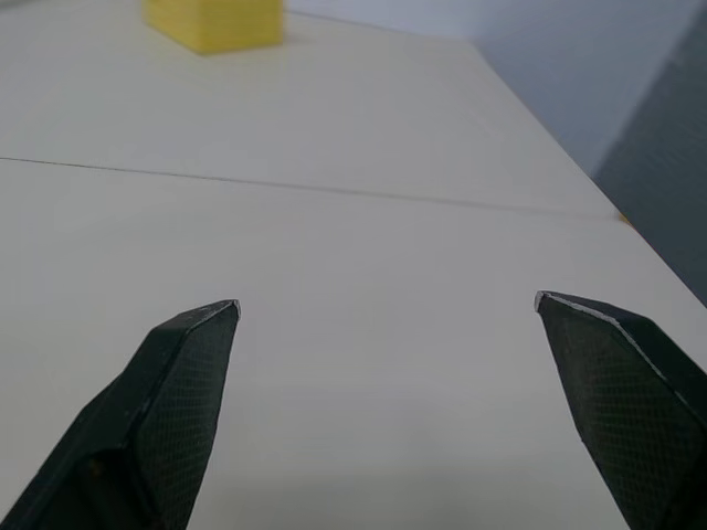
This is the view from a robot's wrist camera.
**Question:** Which sits closer to the camera, pixel x=207, y=458 or pixel x=458, y=205, in this frame? Format: JSON
**Answer:** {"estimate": "pixel x=207, y=458"}

**Question:** Could you work out the distance between pixel x=207, y=458 and pixel x=458, y=205 in centimetres? Format: JSON
**Answer:** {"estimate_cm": 25.2}

**Question:** How far is pixel x=632, y=321 away from pixel x=602, y=454 in centimetres? Format: JSON
**Answer:** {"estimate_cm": 2.5}

**Question:** Work out how far pixel x=632, y=321 is from the camera's viewpoint. (Unit: centimetres) Format: JSON
**Answer:** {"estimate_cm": 7.3}

**Question:** How much farther away does pixel x=287, y=198 sit than pixel x=213, y=389 in centimetres? Format: JSON
**Answer:** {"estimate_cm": 18.4}

**Question:** How far do you reckon pixel x=213, y=389 is from pixel x=287, y=198 in centimetres? Format: JSON
**Answer:** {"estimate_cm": 19.6}

**Question:** depth from camera for pixel x=602, y=454
(Unit: centimetres) Format: JSON
**Answer:** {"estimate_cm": 7.8}

